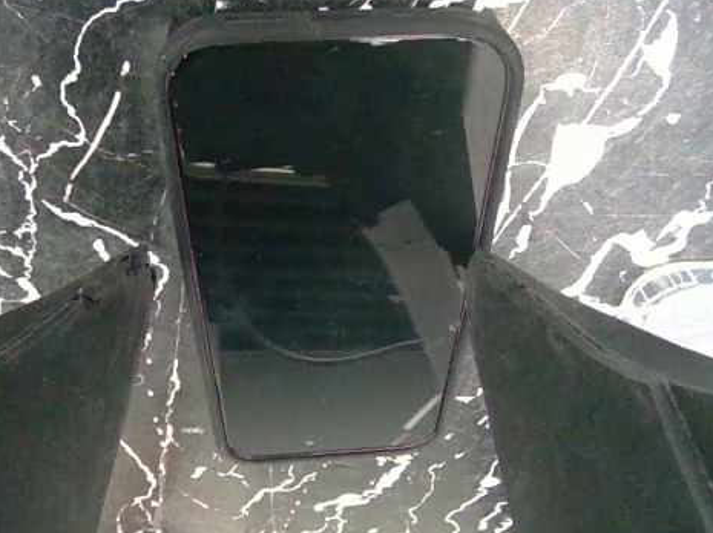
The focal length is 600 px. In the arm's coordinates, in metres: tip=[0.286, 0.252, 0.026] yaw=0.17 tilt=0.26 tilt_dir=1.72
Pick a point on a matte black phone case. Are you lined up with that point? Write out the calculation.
Matte black phone case: pixel (344, 22)
Spot straight below the gripper: (307, 263)
Offset right in the picture: about 0.007 m
Offset up in the picture: about 0.061 m
Picture right, in the arm's axes = (cos(yaw), sin(yaw)) = (cos(0.17), sin(0.17)) = (0.986, 0.169)
Picture up, in the arm's axes = (-sin(yaw), cos(yaw)) = (-0.169, 0.986)
Move = offset right * picture right + offset up * picture up = 0.007 * (0.986, 0.169) + 0.061 * (-0.169, 0.986) = (-0.003, 0.061) m
New position = tip + move = (0.286, 0.252) + (-0.003, 0.061) = (0.283, 0.313) m
Distance to move = sqrt((-0.003)^2 + 0.061^2) = 0.061 m
Lined up (within 0.02 m)? 0.061 >= 0.02, so no
